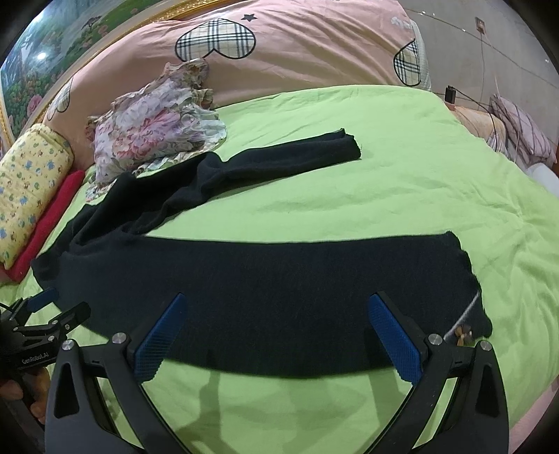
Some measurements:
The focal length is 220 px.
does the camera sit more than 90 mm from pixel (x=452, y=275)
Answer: Yes.
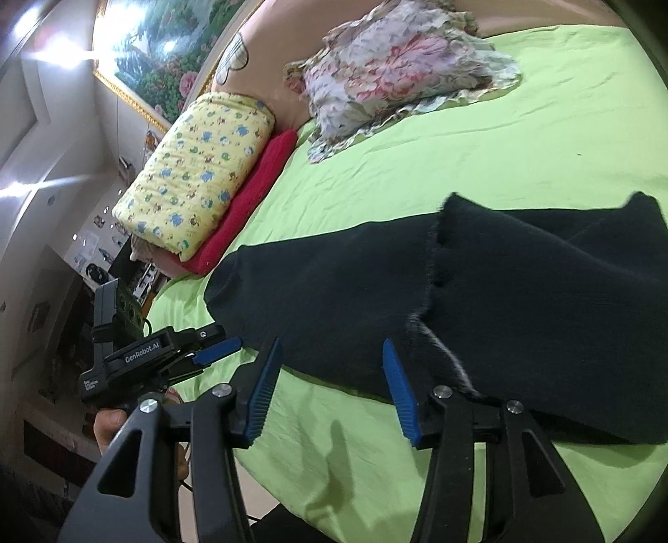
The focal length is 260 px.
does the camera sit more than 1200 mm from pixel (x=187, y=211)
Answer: No.
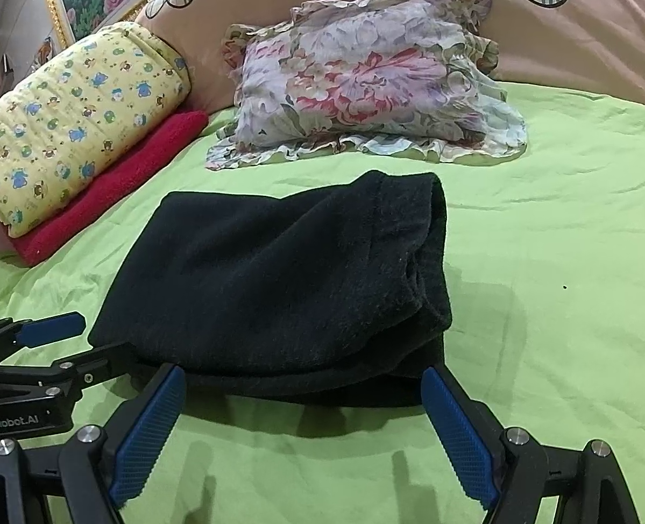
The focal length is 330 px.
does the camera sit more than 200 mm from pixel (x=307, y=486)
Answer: No.
